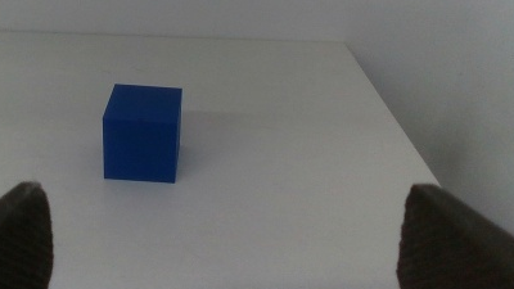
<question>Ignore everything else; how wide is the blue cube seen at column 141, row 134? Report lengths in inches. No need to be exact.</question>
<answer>About 2 in.</answer>
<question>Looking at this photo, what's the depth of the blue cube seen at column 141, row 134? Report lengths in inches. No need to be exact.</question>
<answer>About 16 in.</answer>
